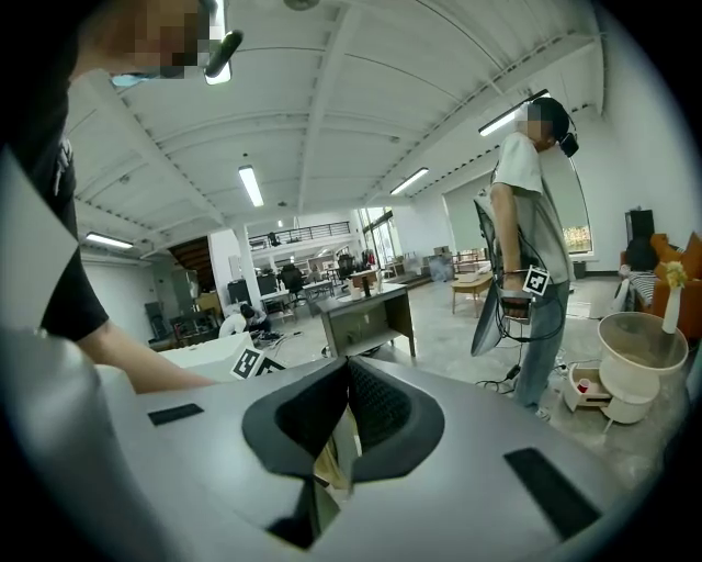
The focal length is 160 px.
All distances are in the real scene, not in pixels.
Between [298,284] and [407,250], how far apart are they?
144.79 inches

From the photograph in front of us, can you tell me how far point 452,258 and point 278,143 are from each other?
4.502 m

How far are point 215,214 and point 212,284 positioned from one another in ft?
6.591

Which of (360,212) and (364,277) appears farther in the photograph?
(360,212)

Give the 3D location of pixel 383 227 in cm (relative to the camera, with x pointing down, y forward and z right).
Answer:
(-152.4, 482.2, 96.5)

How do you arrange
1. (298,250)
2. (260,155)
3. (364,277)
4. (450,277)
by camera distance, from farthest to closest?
(298,250), (450,277), (260,155), (364,277)

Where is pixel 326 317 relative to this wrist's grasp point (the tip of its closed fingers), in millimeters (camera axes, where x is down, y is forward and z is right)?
(259, 1181, -191)

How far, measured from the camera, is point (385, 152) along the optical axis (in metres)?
2.401

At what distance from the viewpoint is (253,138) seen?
4.887 ft

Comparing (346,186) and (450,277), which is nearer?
(346,186)

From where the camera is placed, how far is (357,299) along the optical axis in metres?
1.333

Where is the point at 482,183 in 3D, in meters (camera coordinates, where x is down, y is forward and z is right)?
(-2.201, 2.959, 3.041)

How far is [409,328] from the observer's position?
1505mm

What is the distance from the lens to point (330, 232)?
4.821 meters

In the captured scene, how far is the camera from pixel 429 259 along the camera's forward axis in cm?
439.2

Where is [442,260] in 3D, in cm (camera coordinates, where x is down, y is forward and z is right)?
(-47.3, 408.4, 243.1)

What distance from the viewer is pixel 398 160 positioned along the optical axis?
8.946ft

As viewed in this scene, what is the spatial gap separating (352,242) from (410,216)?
6.772 ft

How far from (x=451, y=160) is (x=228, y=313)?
5.959m

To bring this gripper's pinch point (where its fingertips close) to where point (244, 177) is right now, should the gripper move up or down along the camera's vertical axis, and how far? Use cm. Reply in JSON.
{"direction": "up", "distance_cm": 137.9}

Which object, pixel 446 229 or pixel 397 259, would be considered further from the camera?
pixel 397 259

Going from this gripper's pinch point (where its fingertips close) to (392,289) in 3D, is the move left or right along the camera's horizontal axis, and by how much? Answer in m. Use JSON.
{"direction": "right", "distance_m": 0.370}

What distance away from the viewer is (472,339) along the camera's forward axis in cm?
145.5

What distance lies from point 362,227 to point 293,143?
10.916ft

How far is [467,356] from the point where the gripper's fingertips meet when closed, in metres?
1.690

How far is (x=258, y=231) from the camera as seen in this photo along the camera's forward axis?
4212 mm

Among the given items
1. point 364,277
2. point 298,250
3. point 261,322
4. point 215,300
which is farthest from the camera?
point 298,250
